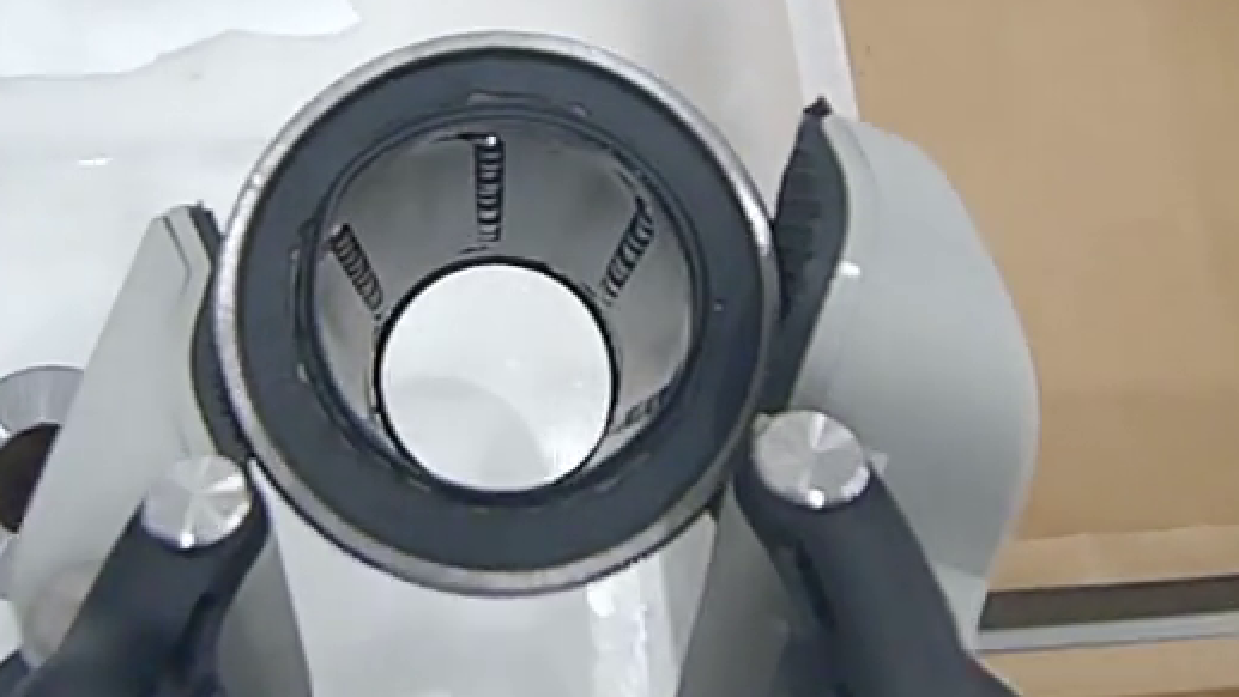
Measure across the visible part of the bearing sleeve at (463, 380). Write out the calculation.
Physical size ~ 5.0 cm
Endpoints: (376, 565), (612, 68)
Apparent size = sqrt((612 - 376)**2 + (565 - 68)**2) = 550 px
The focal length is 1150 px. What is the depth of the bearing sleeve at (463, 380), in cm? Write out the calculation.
Distance = focal length * physical size / apparent size = 1150 * 5.0 / 550 = 10.5 cm
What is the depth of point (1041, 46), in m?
0.28
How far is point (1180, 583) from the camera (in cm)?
17.4
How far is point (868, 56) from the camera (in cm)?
27.9
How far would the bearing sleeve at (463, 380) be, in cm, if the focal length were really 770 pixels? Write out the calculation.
Distance = focal length * physical size / apparent size = 770 * 5.0 / 550 = 7.0 cm
